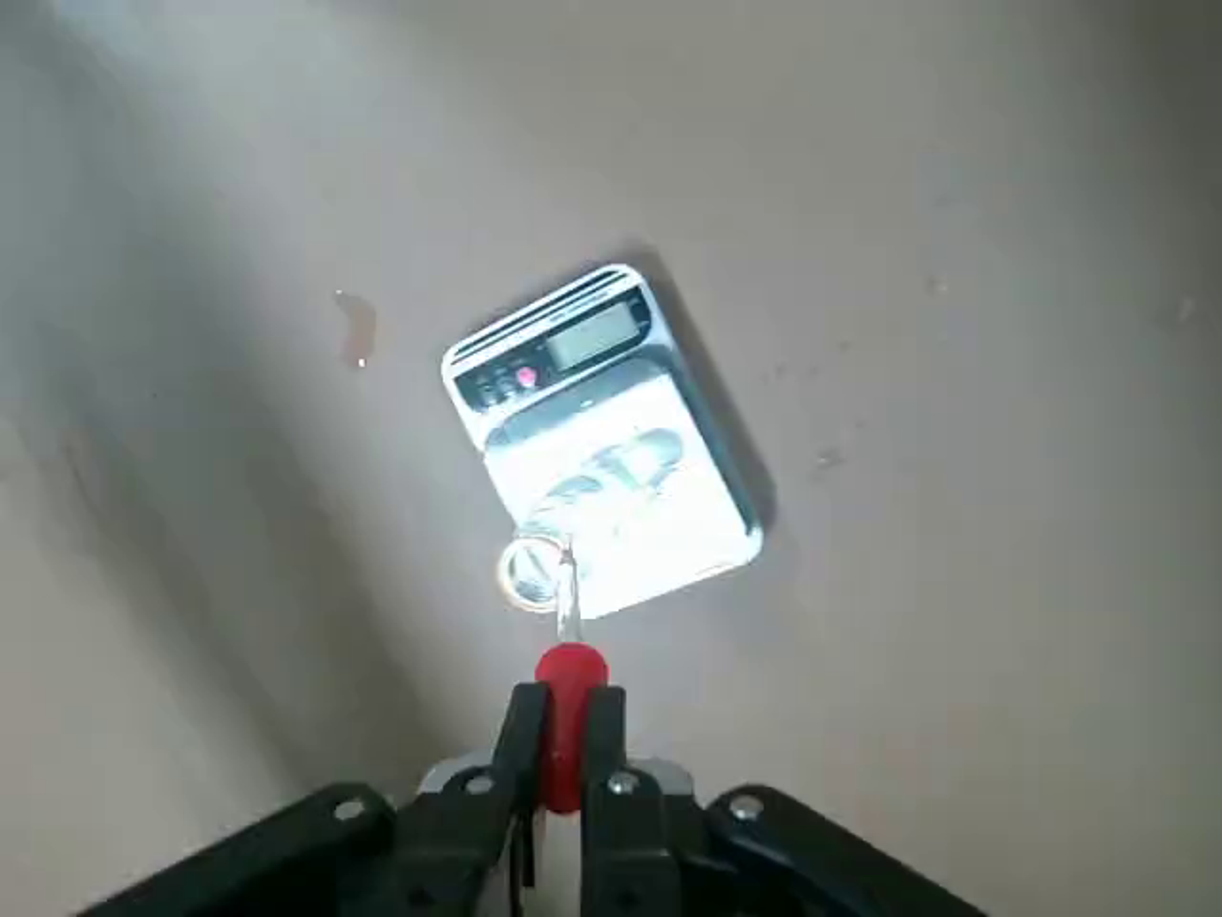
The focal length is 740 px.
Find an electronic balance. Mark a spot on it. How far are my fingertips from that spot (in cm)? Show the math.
Where the fingertips would meet: at (573, 721), depth ≈ 15.6 cm
Electronic balance: at (579, 402), depth ≈ 46.2 cm
Ahead = object depth − fingertip depth = 46.2 − 15.6 = 30.6 cm
Right of the fingertips ≈ -1.3 cm
Down from the fingertips ≈ -9.2 cm
Total distance = √(ahead² + right² + down²) = √(30.6² + (-1.3)² + (-9.2)²) = 32.0 cm
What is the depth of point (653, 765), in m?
0.118
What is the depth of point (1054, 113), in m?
0.387
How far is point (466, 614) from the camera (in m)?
0.558
